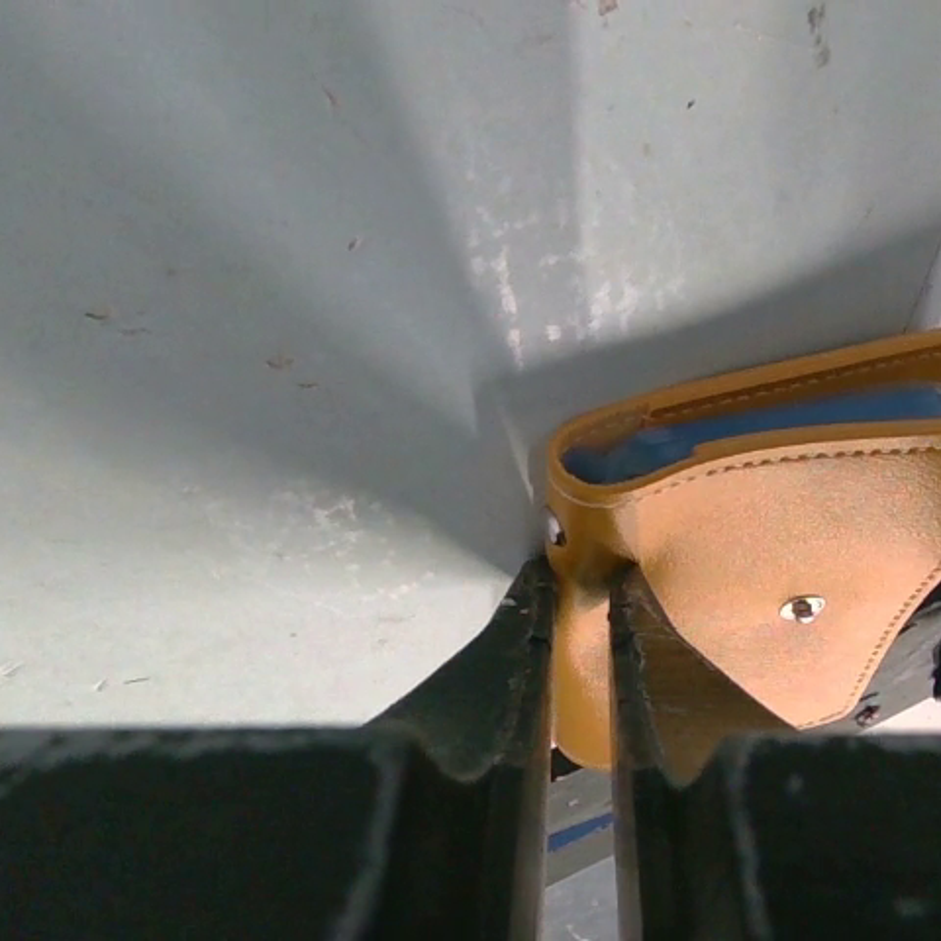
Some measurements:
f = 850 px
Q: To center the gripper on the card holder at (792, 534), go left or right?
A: right
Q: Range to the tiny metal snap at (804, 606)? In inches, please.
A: 6
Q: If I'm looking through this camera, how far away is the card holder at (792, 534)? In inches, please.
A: 5
